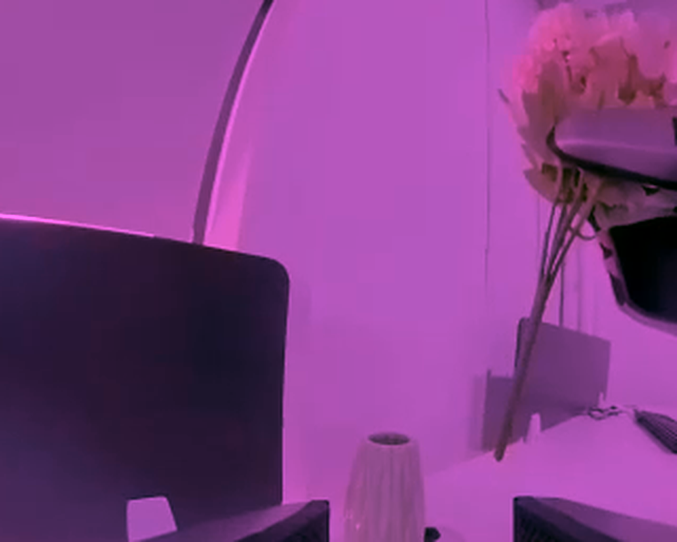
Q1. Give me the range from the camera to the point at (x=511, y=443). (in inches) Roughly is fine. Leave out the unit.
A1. 19

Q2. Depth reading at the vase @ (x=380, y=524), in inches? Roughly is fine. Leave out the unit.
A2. 6

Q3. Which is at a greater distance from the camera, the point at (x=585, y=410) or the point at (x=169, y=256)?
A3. point at (x=585, y=410)

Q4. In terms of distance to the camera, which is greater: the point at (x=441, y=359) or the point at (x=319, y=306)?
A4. point at (x=441, y=359)

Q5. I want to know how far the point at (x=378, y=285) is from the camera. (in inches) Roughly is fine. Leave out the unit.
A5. 18

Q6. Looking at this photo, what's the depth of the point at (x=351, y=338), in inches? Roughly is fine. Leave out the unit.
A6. 17

